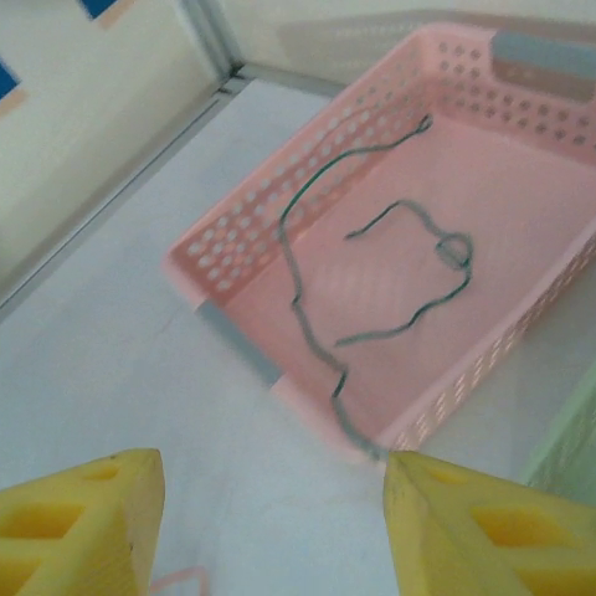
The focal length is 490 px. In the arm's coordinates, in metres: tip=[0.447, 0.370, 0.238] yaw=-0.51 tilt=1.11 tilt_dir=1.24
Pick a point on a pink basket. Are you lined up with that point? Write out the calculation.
Pink basket: pixel (568, 186)
Where the gripper would land if lowered straight down: (404, 580)
Error right in the image ~ 0.153 m
Error up in the image ~ 0.244 m
Image right, in the arm's axes = (cos(yaw), sin(yaw)) = (cos(-0.51), sin(-0.51)) = (0.873, -0.488)
Image up, in the arm's axes = (-sin(yaw), cos(yaw)) = (0.488, 0.873)
Move = error right * image right + error up * image up = 0.153 * (0.873, -0.488) + 0.244 * (0.488, 0.873) = (0.253, 0.138) m
New position = tip + move = (0.447, 0.370) + (0.253, 0.138) = (0.700, 0.508) m
Length of the move = sqrt(0.253**2 + 0.138**2) = 0.288 m
Lined up (within 0.02 m)? 0.288 >= 0.02, so no
